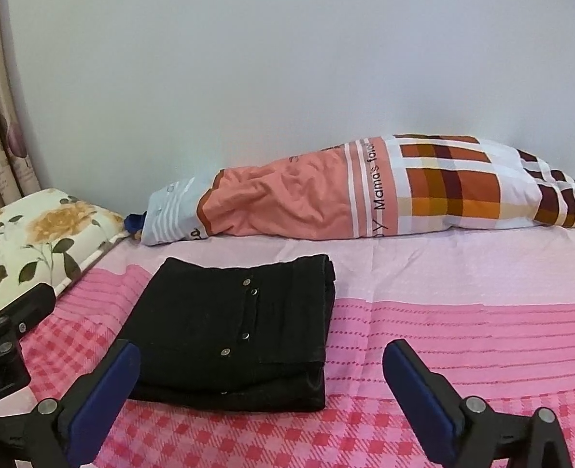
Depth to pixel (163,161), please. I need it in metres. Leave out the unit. 0.671
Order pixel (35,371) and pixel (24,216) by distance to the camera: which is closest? pixel (35,371)
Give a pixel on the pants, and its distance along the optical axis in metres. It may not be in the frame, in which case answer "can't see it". (244,329), 0.286 m
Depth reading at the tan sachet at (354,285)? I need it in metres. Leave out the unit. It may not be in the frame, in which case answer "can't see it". can't see it
